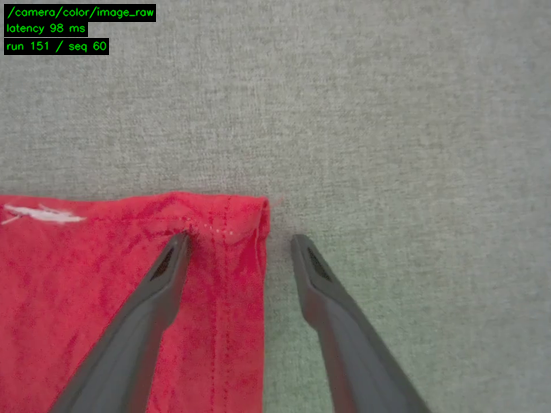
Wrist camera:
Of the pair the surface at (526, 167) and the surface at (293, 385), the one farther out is the surface at (526, 167).
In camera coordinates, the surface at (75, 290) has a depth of 9.0 centimeters.
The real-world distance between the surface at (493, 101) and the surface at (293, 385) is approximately 13.9 centimeters.
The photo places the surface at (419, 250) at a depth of 11.4 centimeters.
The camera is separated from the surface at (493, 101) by 12.5 centimeters.
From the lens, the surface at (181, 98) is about 10.3 centimeters away.
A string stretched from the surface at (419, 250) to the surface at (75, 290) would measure 12.6 centimeters.
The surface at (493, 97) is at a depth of 12.5 centimeters.
